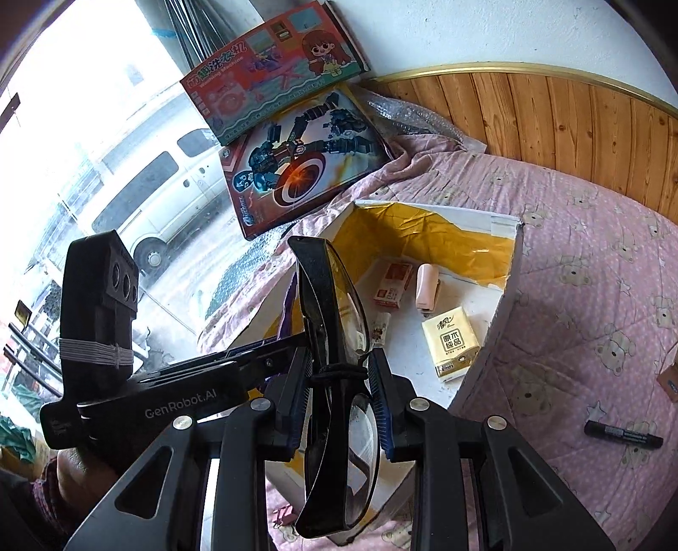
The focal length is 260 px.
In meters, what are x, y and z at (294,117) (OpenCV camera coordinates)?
(-0.121, -0.471, 0.602)

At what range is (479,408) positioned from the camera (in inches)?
8.81

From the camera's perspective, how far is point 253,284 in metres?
0.54

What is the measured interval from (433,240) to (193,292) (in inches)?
25.31

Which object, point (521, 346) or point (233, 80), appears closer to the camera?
point (521, 346)

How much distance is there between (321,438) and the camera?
0.09 metres

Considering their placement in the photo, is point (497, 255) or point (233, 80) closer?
point (497, 255)

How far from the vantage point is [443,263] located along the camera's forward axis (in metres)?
0.33

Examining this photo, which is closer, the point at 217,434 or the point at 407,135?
the point at 217,434

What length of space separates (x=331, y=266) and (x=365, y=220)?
243mm

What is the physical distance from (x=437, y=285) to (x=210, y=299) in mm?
509

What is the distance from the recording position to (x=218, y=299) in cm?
56.6

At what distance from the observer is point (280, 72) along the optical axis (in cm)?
52.3

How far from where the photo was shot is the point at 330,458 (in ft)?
0.27

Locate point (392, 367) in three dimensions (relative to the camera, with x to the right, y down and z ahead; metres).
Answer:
(0.063, 0.091, 0.296)

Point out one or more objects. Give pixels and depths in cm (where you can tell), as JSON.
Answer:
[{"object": "tissue pack", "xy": [451, 341], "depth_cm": 25.7}, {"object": "black marker", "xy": [623, 434]}, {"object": "small brown box", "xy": [670, 381]}, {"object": "pink teddy-print quilt", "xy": [593, 262]}, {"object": "pink stapler", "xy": [426, 288], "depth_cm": 30.8}, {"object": "red-and-white packet", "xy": [394, 284], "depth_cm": 35.8}]

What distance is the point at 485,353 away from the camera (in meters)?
0.17

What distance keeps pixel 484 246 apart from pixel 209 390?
283 millimetres
